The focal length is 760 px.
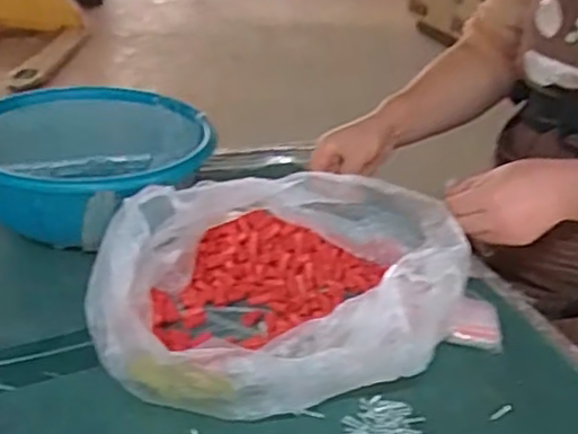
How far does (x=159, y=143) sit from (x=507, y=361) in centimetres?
56.6

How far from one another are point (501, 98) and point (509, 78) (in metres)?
0.03

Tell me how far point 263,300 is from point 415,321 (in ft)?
0.55

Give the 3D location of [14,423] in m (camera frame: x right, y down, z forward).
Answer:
(-0.228, 0.171, 0.620)

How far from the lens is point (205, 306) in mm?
764

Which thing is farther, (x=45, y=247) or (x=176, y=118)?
(x=176, y=118)

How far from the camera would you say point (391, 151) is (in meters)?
1.01

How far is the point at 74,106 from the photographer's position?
3.387 feet

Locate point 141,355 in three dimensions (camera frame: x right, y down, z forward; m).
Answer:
(-0.124, 0.116, 0.631)

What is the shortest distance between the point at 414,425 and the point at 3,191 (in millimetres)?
483

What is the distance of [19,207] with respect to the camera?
0.81 meters

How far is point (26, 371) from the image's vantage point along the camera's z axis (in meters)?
0.67

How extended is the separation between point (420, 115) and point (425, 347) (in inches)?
18.14

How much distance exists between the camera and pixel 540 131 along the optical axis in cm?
91.0

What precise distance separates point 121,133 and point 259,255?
33.9 cm

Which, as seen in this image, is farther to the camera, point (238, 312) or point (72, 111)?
point (72, 111)

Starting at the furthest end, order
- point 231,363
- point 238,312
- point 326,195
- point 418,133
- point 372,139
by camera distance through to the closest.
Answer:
point 418,133 > point 372,139 > point 326,195 > point 238,312 > point 231,363

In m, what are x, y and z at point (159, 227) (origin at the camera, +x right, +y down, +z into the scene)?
(-0.131, 0.010, 0.764)

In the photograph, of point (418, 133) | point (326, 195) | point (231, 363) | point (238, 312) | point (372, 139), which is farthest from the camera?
point (418, 133)

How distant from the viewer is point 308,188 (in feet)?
2.80

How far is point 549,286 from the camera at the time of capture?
0.89 m

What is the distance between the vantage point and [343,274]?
0.83 m
